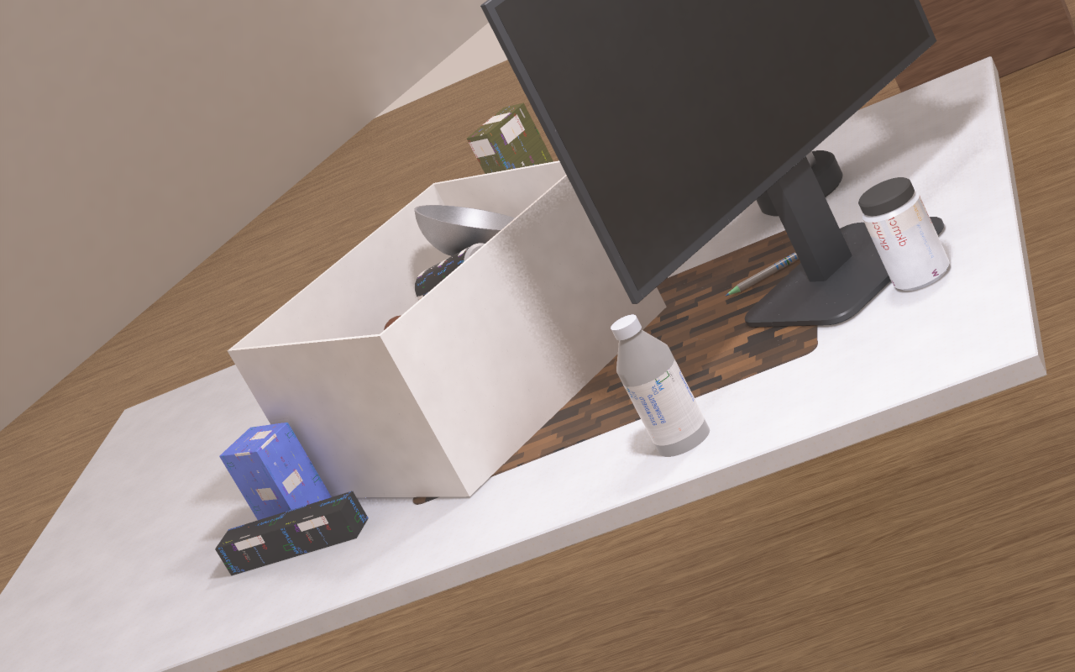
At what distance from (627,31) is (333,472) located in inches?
26.60

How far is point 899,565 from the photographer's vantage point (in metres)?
3.243

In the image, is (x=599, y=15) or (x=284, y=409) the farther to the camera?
(x=284, y=409)

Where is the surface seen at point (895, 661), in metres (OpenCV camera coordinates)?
(0.501, 0.455, 3.022)

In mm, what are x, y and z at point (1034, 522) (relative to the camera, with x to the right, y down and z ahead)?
(730, 273, 3174)

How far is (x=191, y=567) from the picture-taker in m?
2.680

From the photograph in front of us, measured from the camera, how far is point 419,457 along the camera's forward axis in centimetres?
248.3

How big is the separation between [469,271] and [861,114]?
2.551 feet

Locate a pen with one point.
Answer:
(764, 274)

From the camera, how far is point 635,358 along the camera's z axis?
2275 mm

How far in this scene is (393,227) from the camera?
2792 millimetres

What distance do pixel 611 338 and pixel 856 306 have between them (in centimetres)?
34.9

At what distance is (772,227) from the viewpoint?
2.780 metres

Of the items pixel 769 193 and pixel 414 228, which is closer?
pixel 769 193

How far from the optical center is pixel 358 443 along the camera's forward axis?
255.0 cm

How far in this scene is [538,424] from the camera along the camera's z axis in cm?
254.3

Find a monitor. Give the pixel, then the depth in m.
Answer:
(711, 126), 2.386 m

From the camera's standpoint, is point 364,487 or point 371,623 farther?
point 371,623

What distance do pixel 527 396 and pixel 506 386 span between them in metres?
0.034
